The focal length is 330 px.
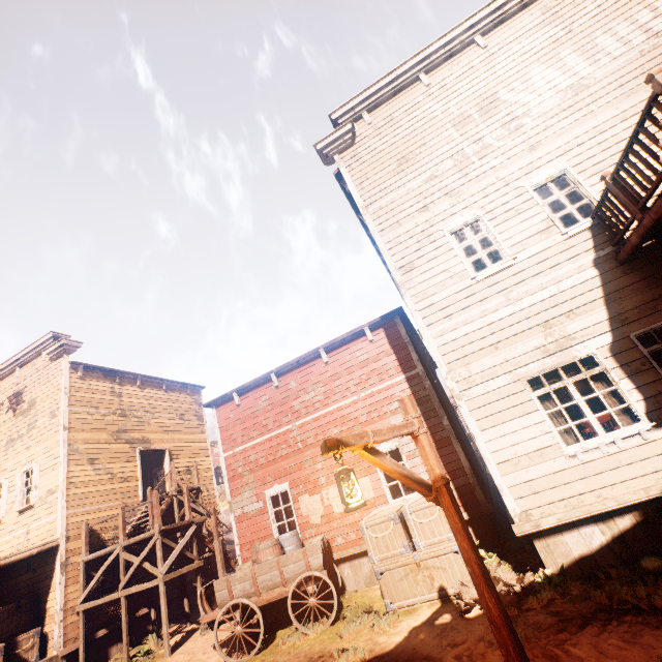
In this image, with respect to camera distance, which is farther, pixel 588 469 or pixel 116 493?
pixel 116 493

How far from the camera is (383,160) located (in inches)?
378

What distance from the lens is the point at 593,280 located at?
6.64 m

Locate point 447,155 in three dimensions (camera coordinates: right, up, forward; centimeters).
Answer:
(310, 467, 881)

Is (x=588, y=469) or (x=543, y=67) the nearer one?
(x=588, y=469)

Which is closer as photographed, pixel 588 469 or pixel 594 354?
pixel 588 469

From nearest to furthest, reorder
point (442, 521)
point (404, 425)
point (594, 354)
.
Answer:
1. point (404, 425)
2. point (594, 354)
3. point (442, 521)

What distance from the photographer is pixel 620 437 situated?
227 inches

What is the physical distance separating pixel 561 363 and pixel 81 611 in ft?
53.1

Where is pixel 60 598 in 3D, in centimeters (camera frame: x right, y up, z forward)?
(-893, -883, 1093)

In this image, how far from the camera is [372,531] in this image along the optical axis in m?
7.68

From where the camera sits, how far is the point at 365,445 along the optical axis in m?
3.85

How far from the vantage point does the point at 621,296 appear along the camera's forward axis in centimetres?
639

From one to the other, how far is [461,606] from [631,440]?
415 centimetres

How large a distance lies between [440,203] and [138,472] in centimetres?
1666

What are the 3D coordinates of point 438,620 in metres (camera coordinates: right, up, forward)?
(1.96, -5.28, 6.05)

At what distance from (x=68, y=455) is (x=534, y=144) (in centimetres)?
1861

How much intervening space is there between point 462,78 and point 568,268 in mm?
6438

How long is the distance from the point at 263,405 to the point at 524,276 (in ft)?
30.5

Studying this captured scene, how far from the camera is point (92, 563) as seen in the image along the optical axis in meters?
12.2

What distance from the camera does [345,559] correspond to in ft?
32.0

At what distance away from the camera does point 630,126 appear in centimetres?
720

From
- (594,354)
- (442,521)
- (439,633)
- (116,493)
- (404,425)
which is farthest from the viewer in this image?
(116,493)
